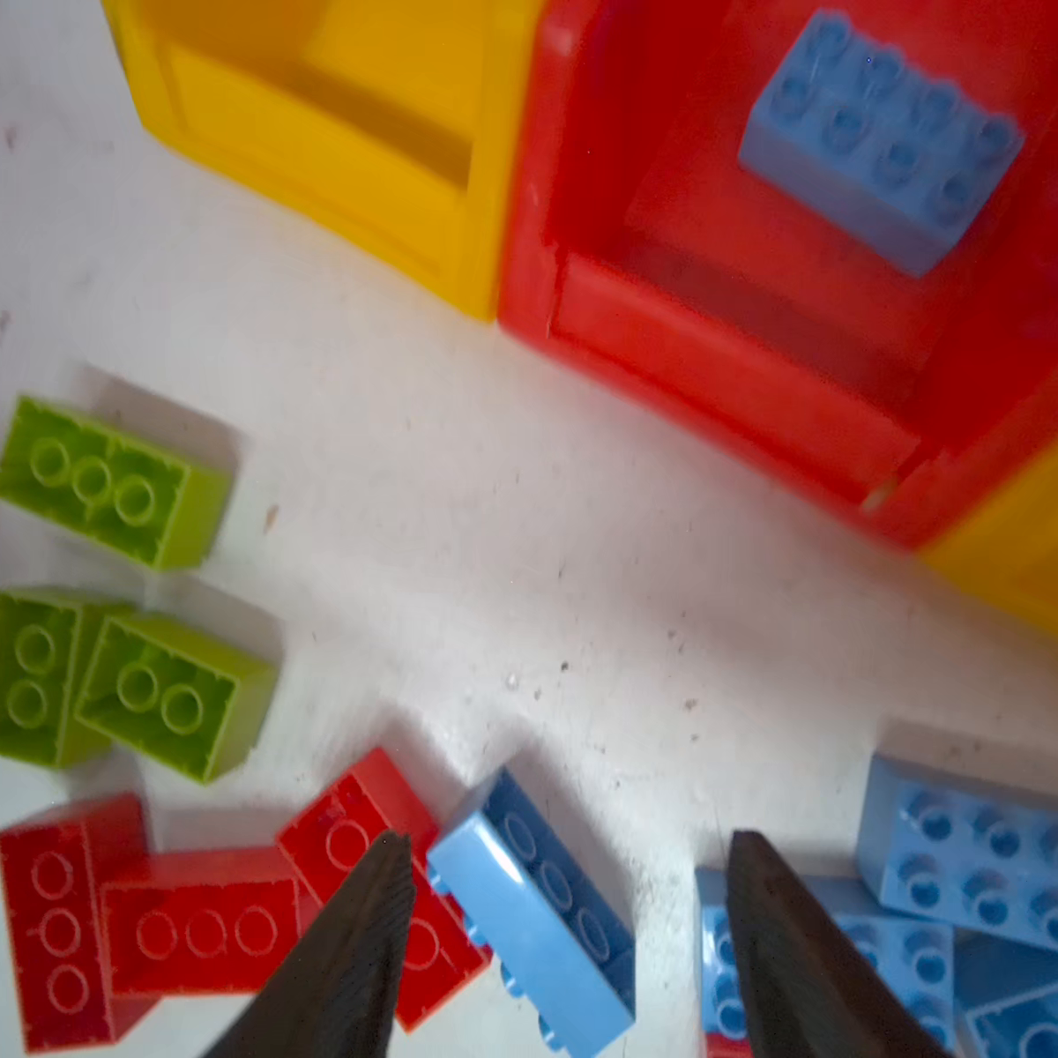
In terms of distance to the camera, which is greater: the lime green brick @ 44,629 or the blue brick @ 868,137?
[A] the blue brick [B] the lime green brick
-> [B] the lime green brick
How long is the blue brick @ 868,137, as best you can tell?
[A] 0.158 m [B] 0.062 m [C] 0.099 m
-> [B] 0.062 m
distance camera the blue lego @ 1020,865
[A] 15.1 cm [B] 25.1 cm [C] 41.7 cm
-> [A] 15.1 cm
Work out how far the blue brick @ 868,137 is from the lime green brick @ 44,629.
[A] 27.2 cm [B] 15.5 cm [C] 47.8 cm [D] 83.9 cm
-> [A] 27.2 cm
